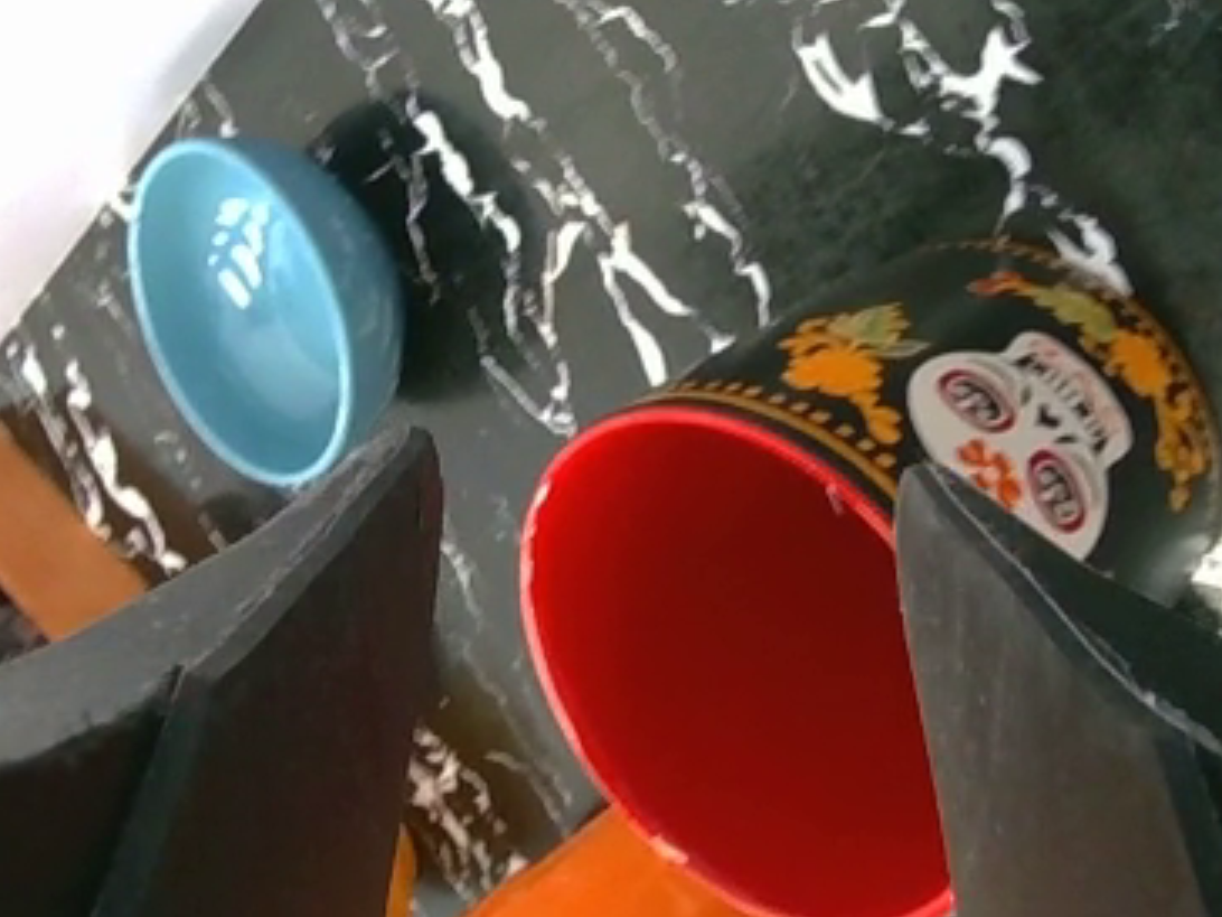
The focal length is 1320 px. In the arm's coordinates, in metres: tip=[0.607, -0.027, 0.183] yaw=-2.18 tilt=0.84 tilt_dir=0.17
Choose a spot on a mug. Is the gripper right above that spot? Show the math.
Mug: at (710, 602)
Where the gripper would land: (1158, 207)
Offset right in the picture ≈ -0.068 m
Offset up in the picture ≈ -0.086 m
Picture right, in the arm's axes = (cos(yaw), sin(yaw)) = (cos(-2.18), sin(-2.18)) = (-0.572, -0.820)
Picture up, in the arm's axes = (-sin(yaw), cos(yaw)) = (0.820, -0.572)
Move = offset right × picture right + offset up × picture up = -0.068 × (-0.572, -0.820) + (-0.086) × (0.820, -0.572) = (-0.032, 0.105) m
Target = tip + move = (0.607, -0.027) + (-0.032, 0.105) = (0.575, 0.078) m
Distance to move = √((-0.032)² + 0.105²) = 0.110 m
Lined up (within 0.02 m)? 0.110 ≥ 0.02, so no
